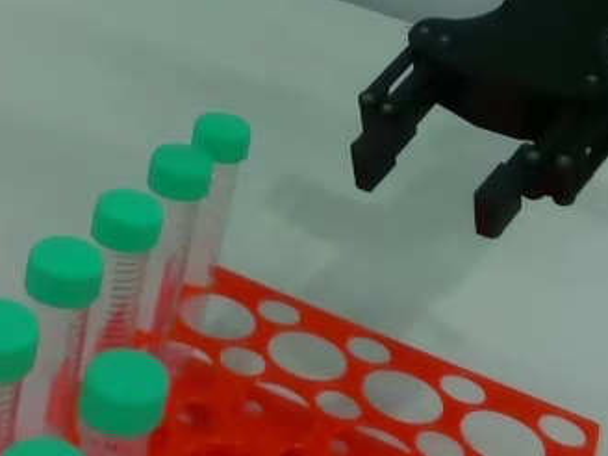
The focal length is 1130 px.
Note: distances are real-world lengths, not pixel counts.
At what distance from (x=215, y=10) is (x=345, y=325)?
0.437m

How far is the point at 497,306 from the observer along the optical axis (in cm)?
55.1

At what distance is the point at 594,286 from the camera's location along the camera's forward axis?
59.5cm

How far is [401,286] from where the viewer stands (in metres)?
0.545

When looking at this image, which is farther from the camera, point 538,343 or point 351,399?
point 538,343

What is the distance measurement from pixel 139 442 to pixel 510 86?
0.777 ft

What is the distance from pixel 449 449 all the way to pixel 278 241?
0.178 metres

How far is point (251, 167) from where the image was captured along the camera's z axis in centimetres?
61.0

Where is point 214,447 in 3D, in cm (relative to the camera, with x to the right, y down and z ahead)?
(-2.8, 6.7, 35.0)

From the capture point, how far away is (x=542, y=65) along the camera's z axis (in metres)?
0.447

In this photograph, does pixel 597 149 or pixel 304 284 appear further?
pixel 304 284

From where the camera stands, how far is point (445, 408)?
40.1 cm

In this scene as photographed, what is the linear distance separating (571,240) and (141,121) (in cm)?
24.7

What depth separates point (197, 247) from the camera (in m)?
0.399

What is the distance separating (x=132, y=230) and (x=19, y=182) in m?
0.229

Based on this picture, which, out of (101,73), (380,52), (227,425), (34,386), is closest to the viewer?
(34,386)

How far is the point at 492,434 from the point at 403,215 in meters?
0.169

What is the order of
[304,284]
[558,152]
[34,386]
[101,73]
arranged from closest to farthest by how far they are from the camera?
1. [34,386]
2. [558,152]
3. [304,284]
4. [101,73]

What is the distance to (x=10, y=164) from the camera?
548 millimetres

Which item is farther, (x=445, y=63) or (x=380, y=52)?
(x=380, y=52)

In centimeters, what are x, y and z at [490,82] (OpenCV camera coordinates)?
(7.3, -5.8, 44.6)

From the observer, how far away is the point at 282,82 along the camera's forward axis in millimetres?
723

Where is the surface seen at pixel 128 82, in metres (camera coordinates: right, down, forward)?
(-0.104, -0.087, 0.664)
